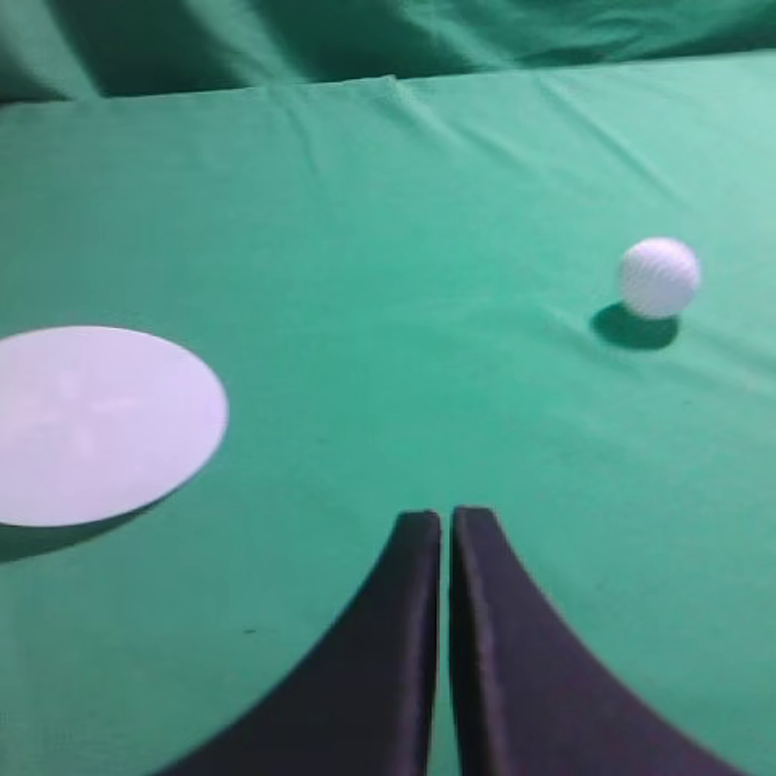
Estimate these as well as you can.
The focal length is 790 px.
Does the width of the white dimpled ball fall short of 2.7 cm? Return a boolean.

false

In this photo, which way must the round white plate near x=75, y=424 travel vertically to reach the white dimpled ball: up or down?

up

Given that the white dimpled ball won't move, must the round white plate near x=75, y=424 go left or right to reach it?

right

